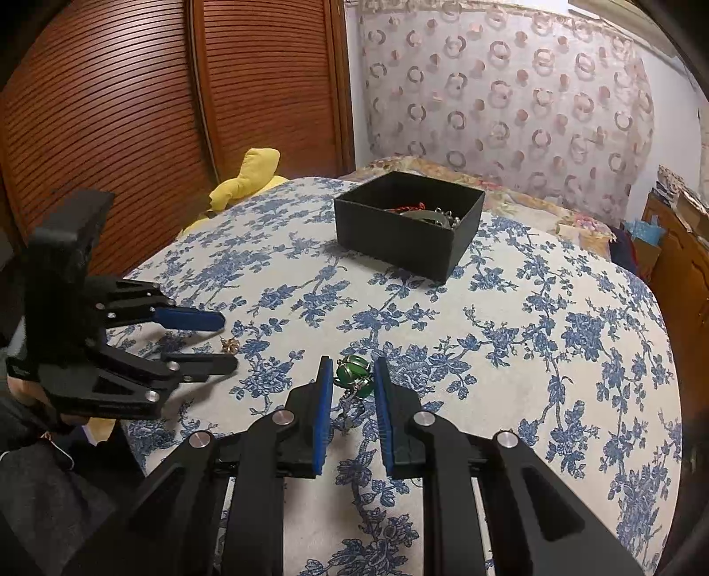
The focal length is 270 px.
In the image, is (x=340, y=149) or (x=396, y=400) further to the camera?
(x=340, y=149)

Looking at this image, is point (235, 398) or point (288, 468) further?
point (235, 398)

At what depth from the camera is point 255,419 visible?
0.522 ft

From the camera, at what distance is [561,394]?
5.84 inches

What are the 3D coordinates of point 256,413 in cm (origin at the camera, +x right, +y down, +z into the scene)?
(-6.4, 7.6, 16.2)

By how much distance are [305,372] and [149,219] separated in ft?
2.766

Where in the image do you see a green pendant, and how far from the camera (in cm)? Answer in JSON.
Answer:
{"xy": [352, 374], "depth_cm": 12.2}

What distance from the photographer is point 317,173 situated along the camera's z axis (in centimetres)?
122.9

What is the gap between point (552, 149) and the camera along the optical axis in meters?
1.312

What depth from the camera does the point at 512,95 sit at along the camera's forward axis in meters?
1.245

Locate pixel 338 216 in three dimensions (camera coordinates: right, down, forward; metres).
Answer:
(-0.015, -0.086, 0.277)

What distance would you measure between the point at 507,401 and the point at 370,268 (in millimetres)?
177

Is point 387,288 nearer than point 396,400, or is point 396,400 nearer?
point 396,400

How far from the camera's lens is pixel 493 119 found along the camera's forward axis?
144.7cm

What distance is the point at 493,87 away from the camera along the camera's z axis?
4.216 ft

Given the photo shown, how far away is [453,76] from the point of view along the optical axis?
1383mm

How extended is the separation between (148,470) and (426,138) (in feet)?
7.611

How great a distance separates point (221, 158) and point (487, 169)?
1825 millimetres
